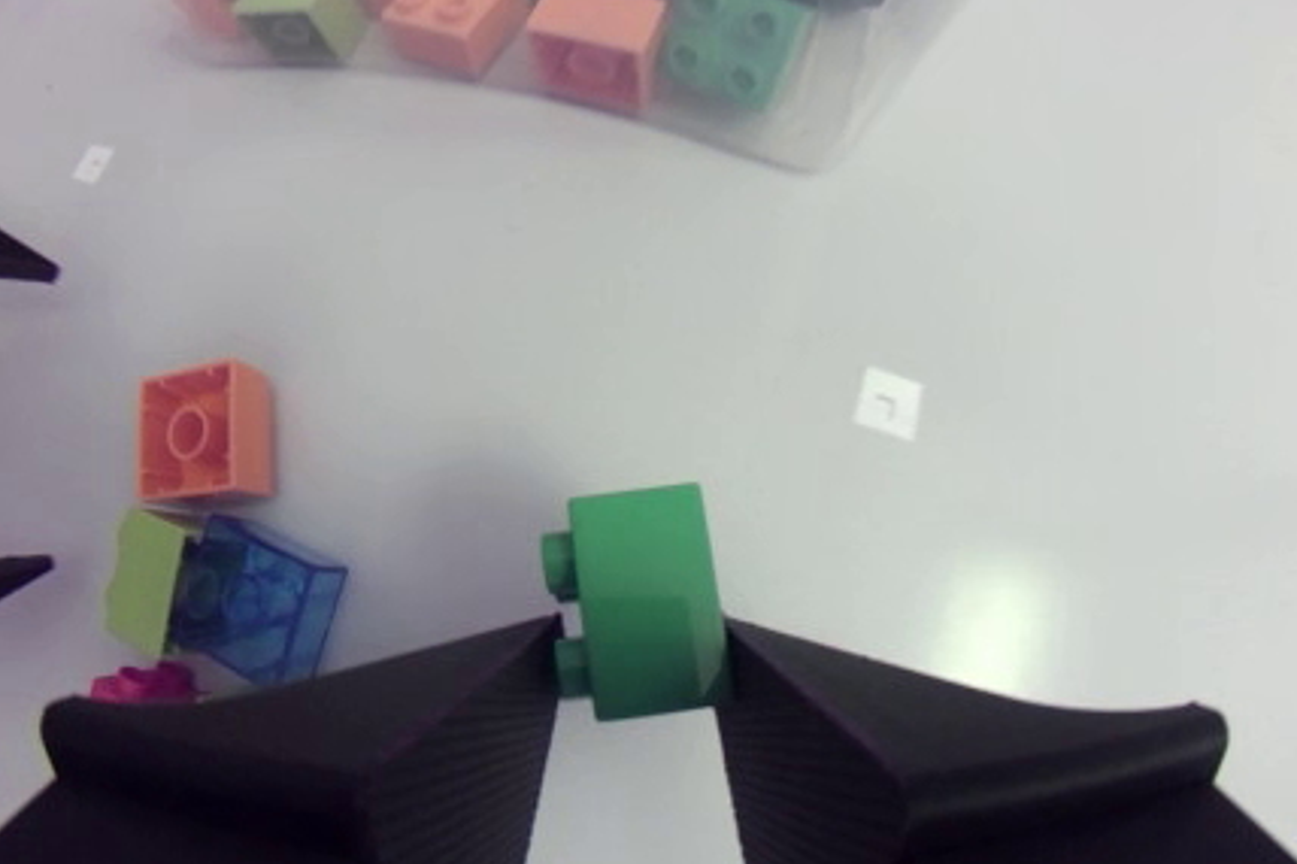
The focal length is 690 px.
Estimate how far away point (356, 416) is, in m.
0.162
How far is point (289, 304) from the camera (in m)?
0.167
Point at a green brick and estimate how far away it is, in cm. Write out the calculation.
Position in the image: (646, 589)
Endpoints: (619, 491), (649, 716)
Size in the image = sqrt((649 - 619)**2 + (716 - 491)**2) = 227 px
Real size ~ 3.3 cm
Distance = focal length * real size / size in the image = 690 * 3.3 / 227 = 10.0 cm
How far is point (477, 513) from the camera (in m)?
0.159
